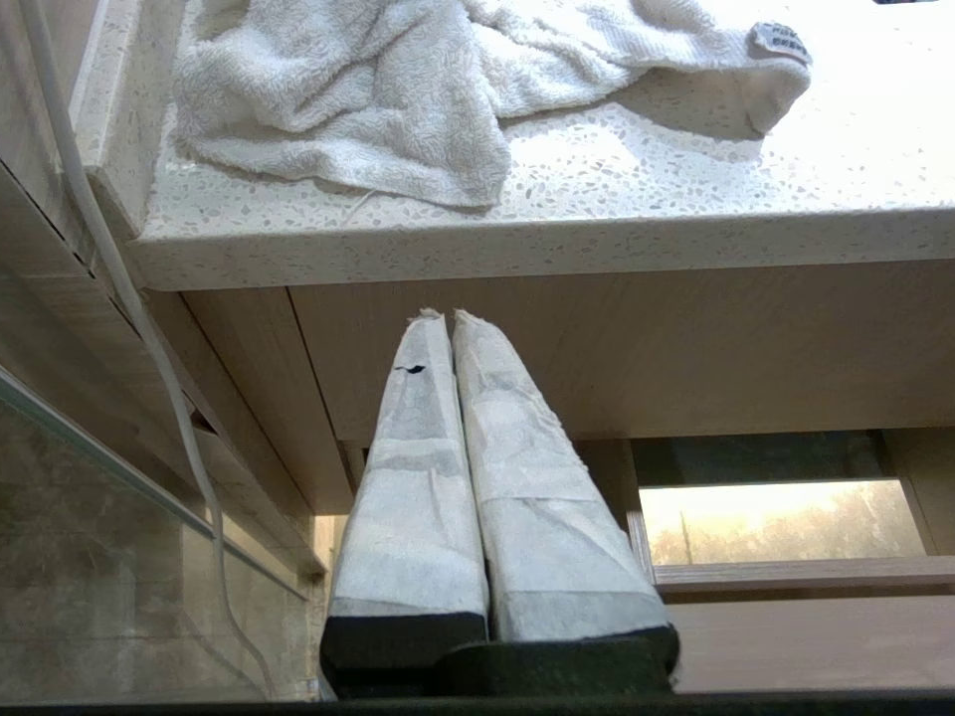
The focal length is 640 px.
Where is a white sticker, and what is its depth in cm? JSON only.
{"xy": [778, 41], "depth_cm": 24.6}
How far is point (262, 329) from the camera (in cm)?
38.2
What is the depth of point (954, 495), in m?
0.662
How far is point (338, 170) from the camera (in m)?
0.256
